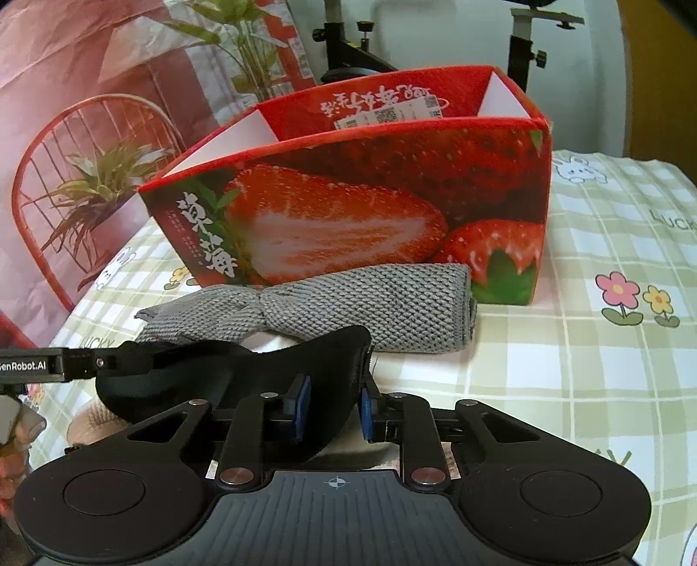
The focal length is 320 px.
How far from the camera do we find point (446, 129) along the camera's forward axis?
132 millimetres

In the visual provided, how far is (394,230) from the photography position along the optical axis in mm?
190

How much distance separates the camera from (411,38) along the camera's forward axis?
877 mm

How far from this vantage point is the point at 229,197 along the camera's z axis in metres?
0.211

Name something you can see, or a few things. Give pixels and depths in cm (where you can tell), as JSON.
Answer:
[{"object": "grey knitted cloth", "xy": [349, 301], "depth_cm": 20.3}, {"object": "black eye mask", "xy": [244, 370]}, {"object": "red strawberry box", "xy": [357, 205], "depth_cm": 18.5}]

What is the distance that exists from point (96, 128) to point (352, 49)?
2.602ft

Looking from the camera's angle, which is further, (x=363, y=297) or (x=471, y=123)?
(x=363, y=297)

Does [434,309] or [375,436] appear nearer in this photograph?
[375,436]

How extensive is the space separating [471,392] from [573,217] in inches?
8.25

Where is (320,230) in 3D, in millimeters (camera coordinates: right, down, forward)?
(-8, -49, 210)

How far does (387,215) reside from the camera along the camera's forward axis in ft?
0.603

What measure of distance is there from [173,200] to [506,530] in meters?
0.278

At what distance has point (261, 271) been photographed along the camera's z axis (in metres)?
0.265

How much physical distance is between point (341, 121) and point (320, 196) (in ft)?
0.753

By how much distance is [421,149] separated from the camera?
0.144 metres

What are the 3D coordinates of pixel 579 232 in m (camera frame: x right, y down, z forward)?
(0.220, -0.065, 0.225)

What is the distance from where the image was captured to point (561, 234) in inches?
9.05
